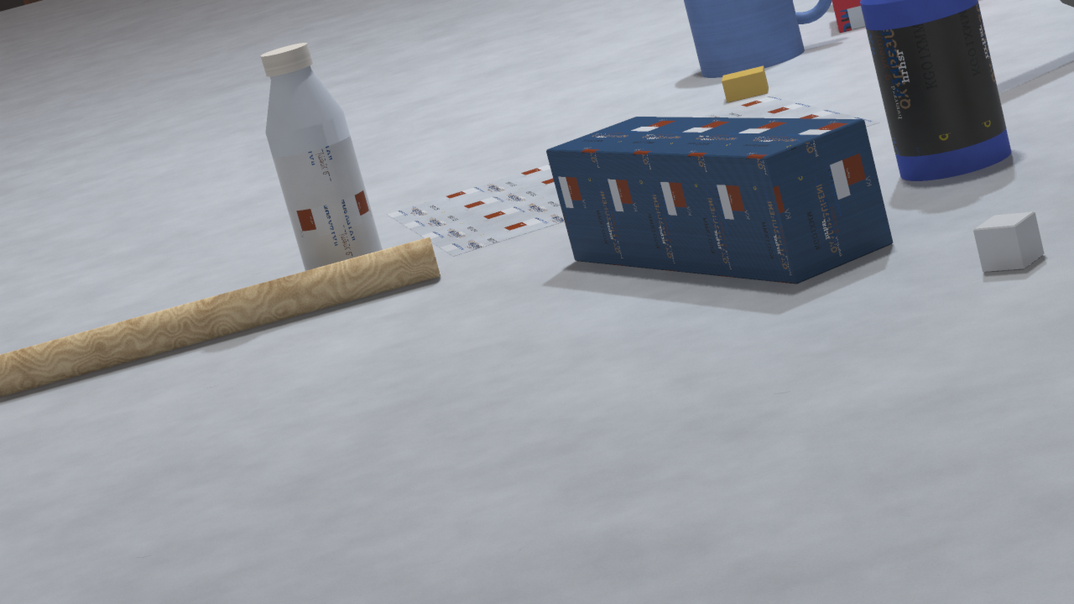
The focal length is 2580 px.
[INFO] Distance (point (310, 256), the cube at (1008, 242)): 0.52 meters
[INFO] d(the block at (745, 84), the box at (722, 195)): 0.55 meters
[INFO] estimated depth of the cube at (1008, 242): 1.25 meters
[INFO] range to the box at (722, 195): 1.37 meters
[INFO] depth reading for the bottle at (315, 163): 1.59 meters
